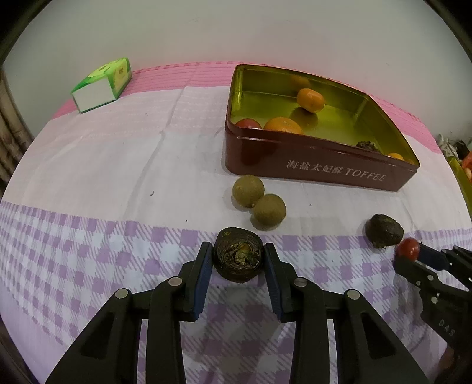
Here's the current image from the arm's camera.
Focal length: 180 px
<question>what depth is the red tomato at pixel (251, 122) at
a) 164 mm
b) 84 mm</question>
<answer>a</answer>
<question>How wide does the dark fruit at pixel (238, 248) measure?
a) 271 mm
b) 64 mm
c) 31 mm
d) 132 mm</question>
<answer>c</answer>
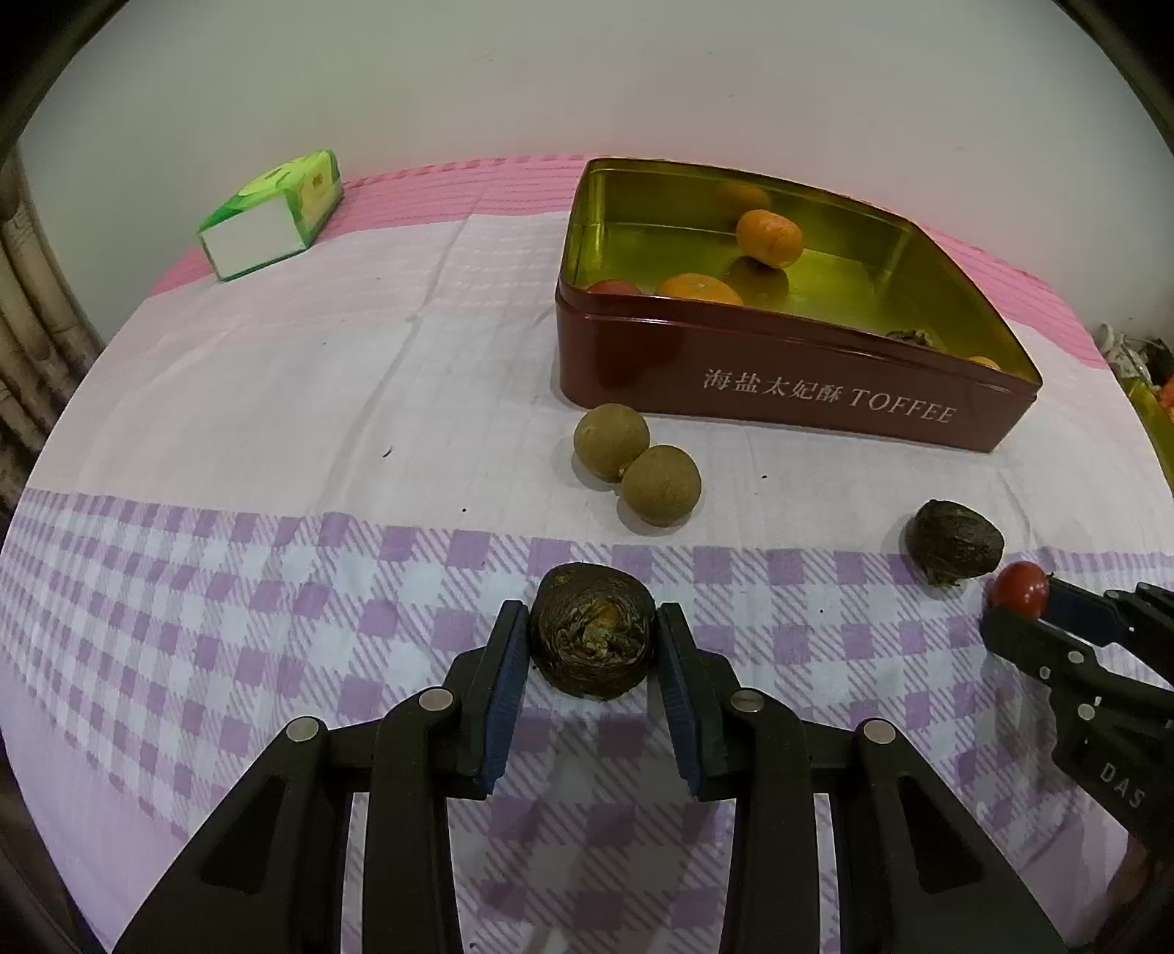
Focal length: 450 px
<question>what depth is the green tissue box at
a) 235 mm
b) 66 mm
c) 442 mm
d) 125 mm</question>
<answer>a</answer>
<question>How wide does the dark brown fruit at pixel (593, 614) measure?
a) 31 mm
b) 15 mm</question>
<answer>a</answer>
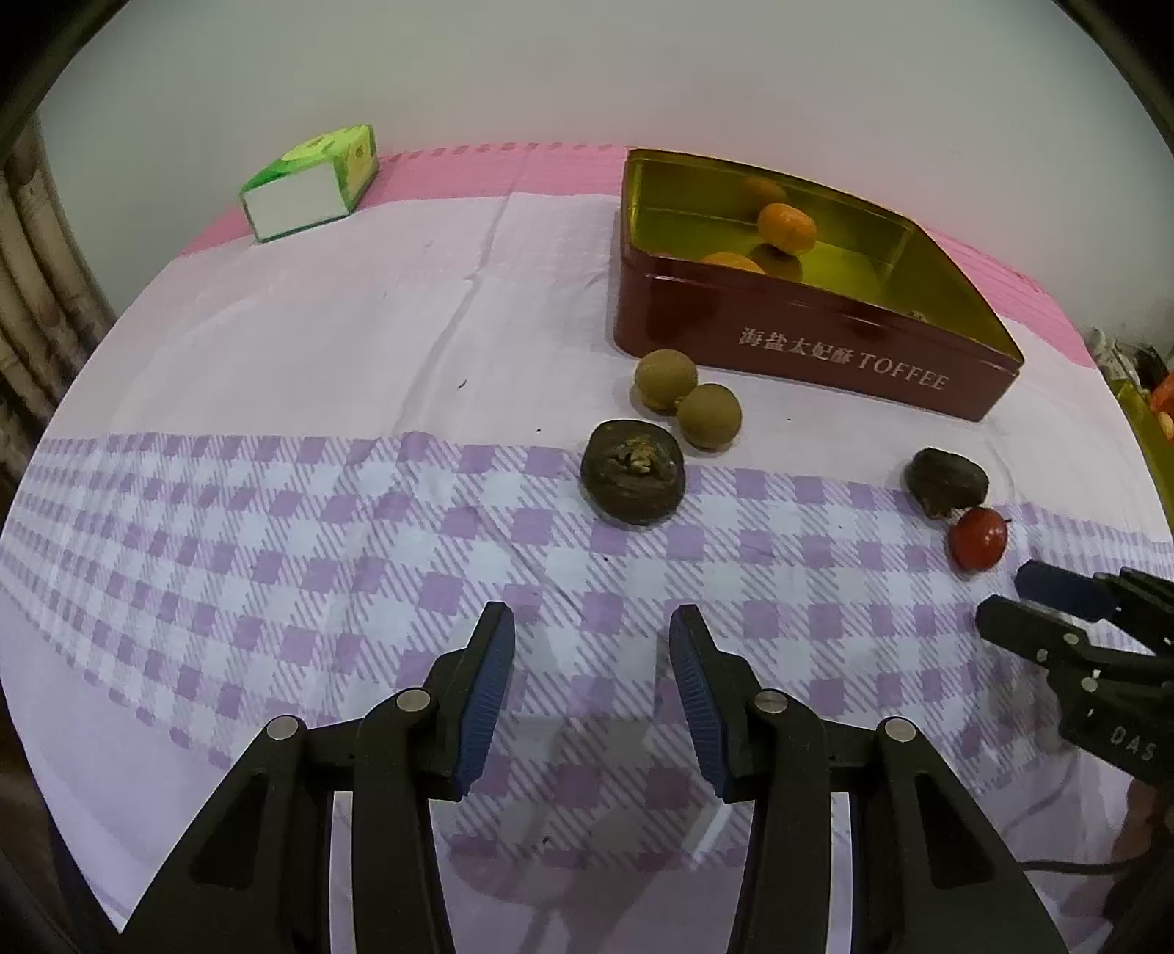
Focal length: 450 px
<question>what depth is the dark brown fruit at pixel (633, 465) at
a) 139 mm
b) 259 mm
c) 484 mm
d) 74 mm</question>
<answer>a</answer>
